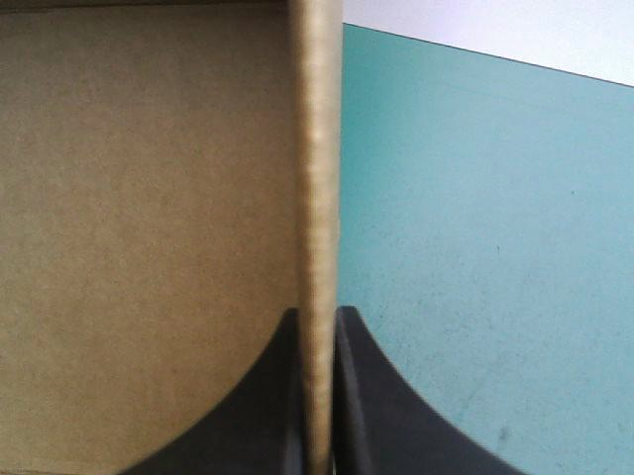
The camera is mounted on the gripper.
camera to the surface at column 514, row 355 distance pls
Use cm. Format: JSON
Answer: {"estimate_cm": 38.4}
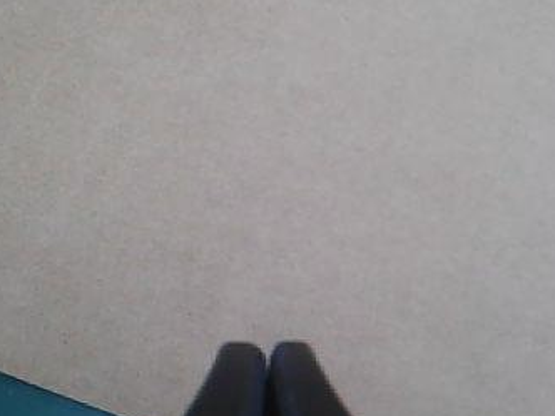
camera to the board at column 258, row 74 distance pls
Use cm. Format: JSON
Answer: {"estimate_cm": 22.6}
